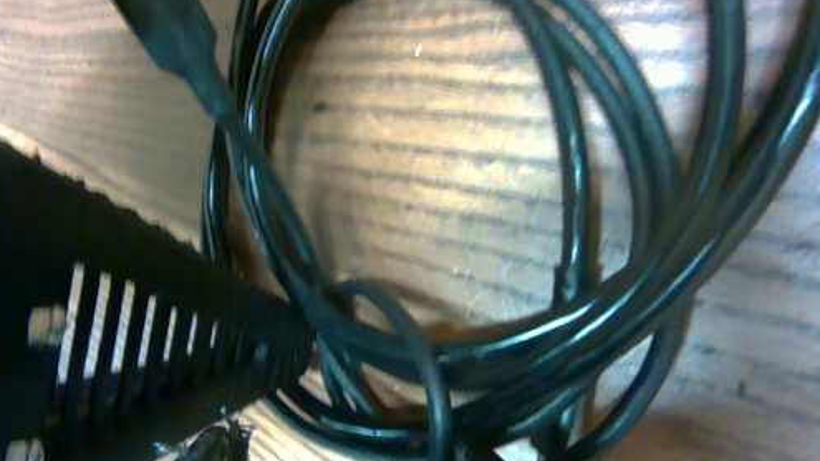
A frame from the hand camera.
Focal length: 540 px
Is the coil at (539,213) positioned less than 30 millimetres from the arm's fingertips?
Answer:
nope
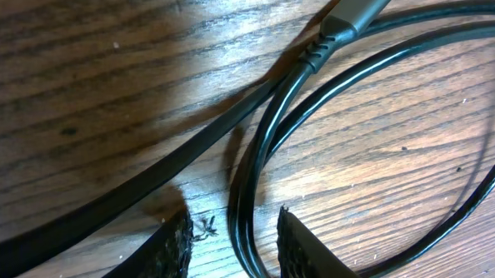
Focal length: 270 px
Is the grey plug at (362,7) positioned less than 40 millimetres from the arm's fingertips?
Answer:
nope
